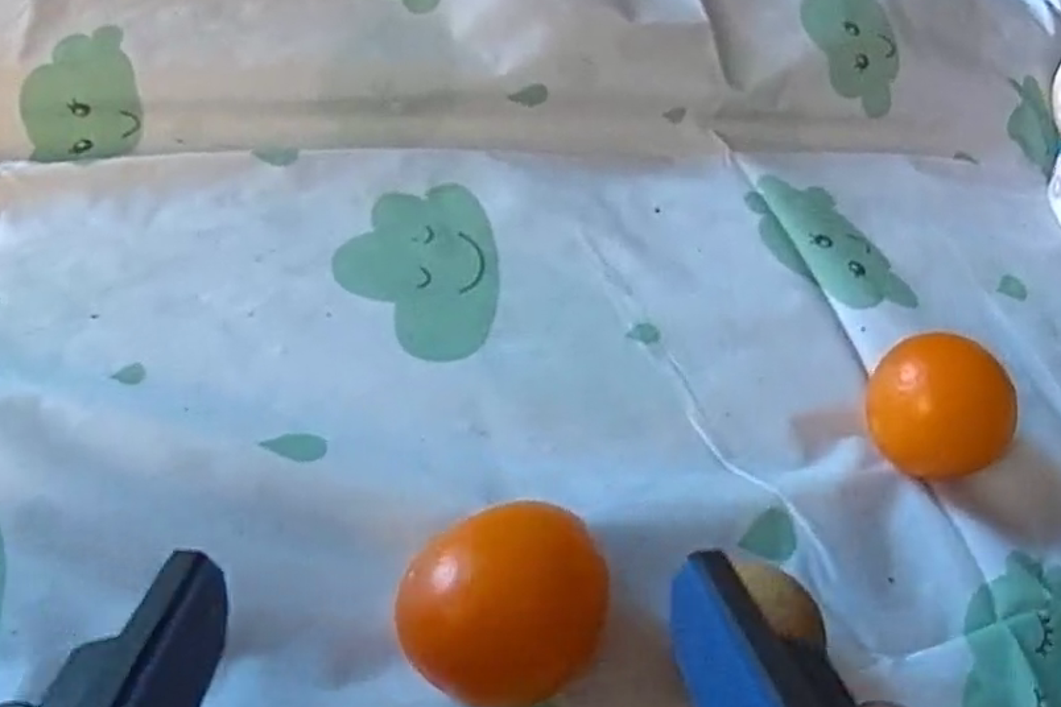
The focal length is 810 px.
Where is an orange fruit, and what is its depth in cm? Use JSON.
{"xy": [502, 607], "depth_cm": 12.0}
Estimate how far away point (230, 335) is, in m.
0.191
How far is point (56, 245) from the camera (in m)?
0.210
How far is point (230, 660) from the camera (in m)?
0.135
